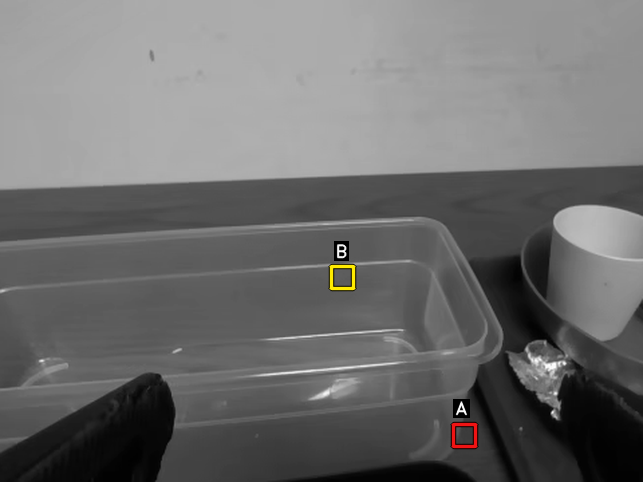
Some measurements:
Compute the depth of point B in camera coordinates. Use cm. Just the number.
31.7

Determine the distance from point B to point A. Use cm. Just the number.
13.1

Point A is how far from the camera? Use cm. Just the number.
25.7

